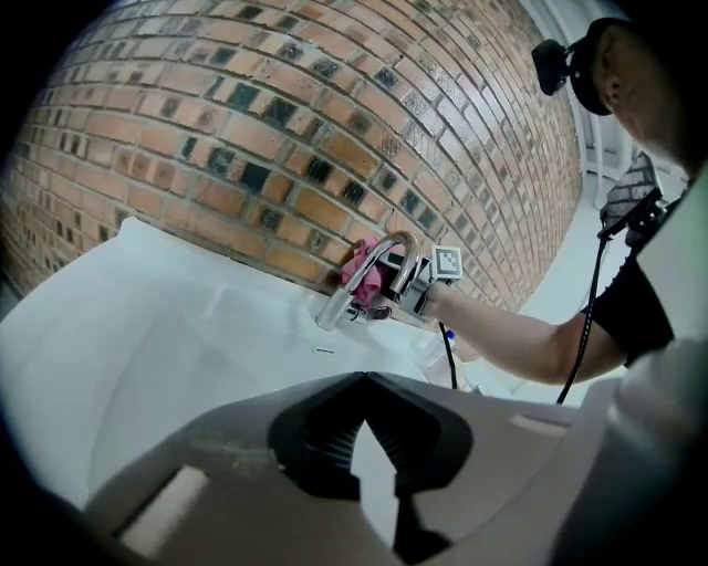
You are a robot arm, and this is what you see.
Please report the distance between the lens and point (448, 216). Roughly is fine. Reply in plain English.
It's roughly 39 centimetres from the lens.
Between point (306, 300) and point (241, 383), what's the distance? Roughly is fine. Reply in plain English.
Looks like 22 centimetres.
Would you say point (306, 300) is behind point (342, 217), depth-wise, from the camera's view?
Yep.
Has point (299, 293) got more than 80 centimetres of space between it and the camera?
Nope.
How much depth separates point (241, 383) from point (354, 239)? Roughly is fine. Reply in plain English.
Around 15 centimetres, I think.
how far between point (299, 293) and point (448, 216)
Roughly is fine. Reply in plain English.
43 centimetres or so.
distance camera point (451, 168)
Roughly is fine. Reply in plain English.
Roughly 32 centimetres from the viewpoint.
